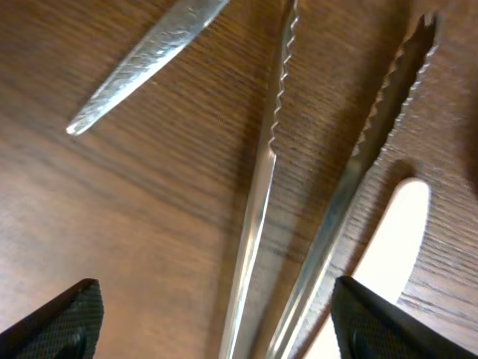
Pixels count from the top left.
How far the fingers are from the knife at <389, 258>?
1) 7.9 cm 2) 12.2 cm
1
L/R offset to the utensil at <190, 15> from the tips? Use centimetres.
0.9 cm to the left.
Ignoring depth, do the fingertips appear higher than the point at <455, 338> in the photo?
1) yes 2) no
1
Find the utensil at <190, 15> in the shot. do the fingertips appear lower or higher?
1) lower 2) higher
1
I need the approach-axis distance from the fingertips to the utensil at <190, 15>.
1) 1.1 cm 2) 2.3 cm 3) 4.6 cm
3
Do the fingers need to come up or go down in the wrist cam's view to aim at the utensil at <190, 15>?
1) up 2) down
1
